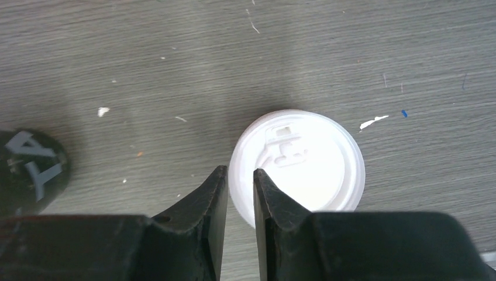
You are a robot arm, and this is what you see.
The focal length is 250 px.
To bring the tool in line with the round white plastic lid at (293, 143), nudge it right.
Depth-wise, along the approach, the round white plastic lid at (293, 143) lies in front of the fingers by 3 centimeters.
